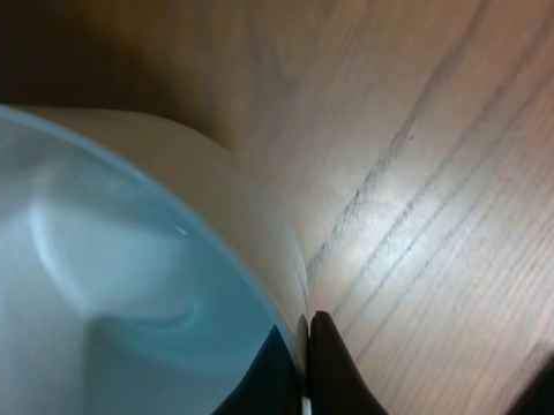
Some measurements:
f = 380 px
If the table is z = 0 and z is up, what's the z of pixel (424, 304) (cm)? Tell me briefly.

Its height is 0.0 centimetres.

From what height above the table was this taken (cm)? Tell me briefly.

The camera is at 14.2 centimetres.

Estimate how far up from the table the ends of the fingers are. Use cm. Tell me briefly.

I'd estimate 6.8 centimetres.

